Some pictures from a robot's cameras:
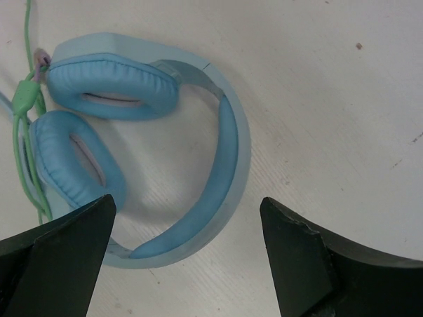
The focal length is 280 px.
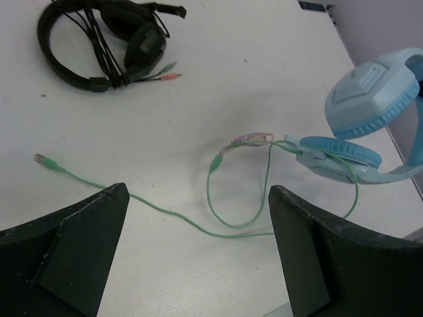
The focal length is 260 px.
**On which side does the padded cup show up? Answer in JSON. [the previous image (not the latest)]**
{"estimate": "left"}

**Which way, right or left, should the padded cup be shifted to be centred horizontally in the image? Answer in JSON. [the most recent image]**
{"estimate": "left"}

